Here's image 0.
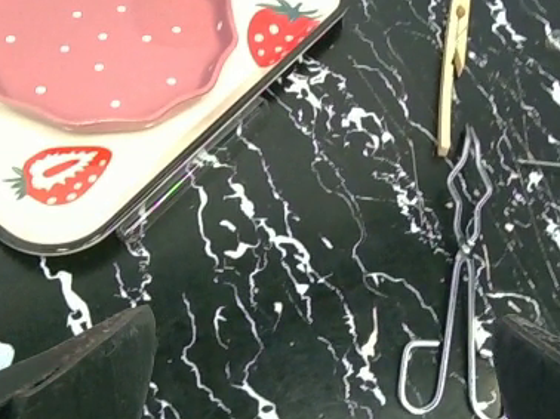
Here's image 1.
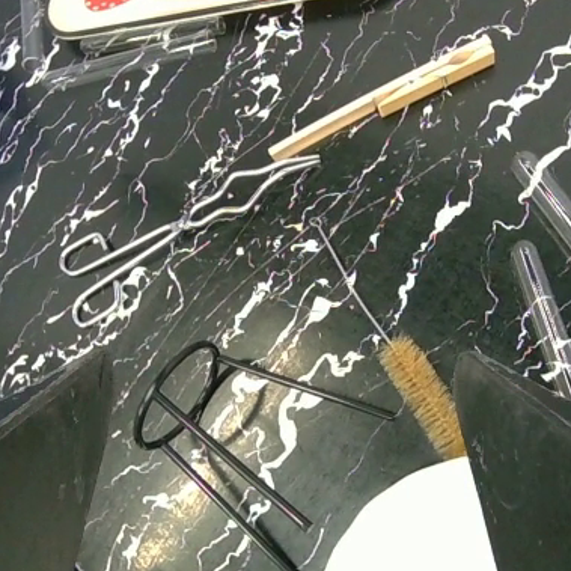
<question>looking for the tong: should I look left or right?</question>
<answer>Left</answer>
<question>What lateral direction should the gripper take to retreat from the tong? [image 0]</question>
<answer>Left</answer>
